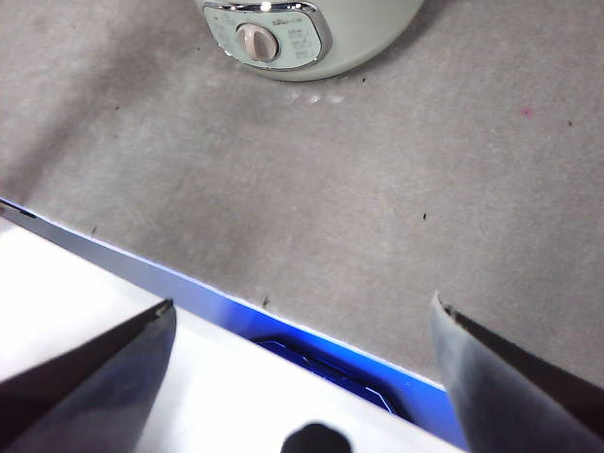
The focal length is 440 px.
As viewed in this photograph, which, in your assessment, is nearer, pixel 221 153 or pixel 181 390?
pixel 181 390

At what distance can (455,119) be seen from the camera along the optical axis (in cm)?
40.6

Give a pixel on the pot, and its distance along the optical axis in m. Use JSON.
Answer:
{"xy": [356, 35], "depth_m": 0.395}

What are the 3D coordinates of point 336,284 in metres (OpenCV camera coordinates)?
(0.030, 0.051, 0.383)

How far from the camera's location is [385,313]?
0.363 meters

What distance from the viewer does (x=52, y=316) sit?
44.6 centimetres

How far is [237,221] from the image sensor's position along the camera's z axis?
43.3 cm

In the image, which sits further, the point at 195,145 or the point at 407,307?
the point at 195,145

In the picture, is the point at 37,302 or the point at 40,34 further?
the point at 40,34

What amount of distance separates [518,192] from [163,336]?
0.337 meters

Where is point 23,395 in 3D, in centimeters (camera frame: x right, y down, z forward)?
(-4.7, 2.8, 7.5)

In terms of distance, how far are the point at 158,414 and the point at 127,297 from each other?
0.377ft

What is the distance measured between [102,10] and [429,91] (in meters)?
0.458

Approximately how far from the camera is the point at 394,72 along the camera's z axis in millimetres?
442

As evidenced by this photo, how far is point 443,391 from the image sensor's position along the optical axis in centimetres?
33.3

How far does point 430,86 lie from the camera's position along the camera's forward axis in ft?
1.395

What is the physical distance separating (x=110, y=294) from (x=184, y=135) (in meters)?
0.184

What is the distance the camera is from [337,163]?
0.425 meters
